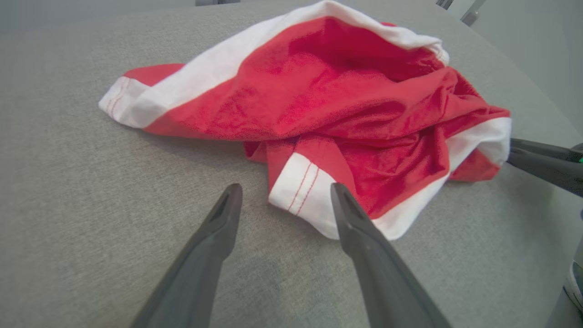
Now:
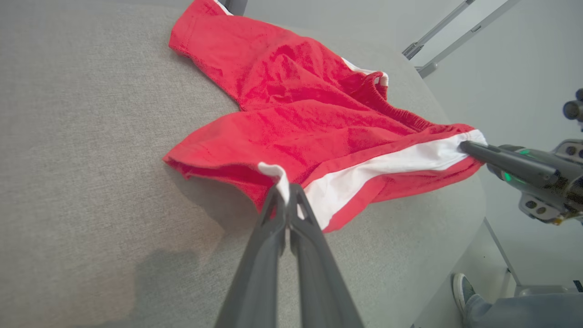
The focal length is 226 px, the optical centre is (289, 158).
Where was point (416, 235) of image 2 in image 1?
[512, 225]
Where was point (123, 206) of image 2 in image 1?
[46, 252]
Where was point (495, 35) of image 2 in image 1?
out of view
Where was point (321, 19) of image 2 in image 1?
out of view
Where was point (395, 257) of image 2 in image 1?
[487, 265]
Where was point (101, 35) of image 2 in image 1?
[47, 50]
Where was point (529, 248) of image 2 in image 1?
out of view
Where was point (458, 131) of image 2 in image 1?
moved
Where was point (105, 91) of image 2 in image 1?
[40, 108]
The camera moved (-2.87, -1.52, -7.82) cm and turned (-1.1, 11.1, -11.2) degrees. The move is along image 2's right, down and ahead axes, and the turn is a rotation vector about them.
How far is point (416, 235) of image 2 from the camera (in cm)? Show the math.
In image 1: (512, 225)
Lens distortion: too large to triangulate
Depth by eye ≈ 32.0 cm
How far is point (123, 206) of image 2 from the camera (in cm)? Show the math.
In image 1: (46, 252)
Lens distortion: too large to triangulate
Depth by eye ≈ 15.9 cm
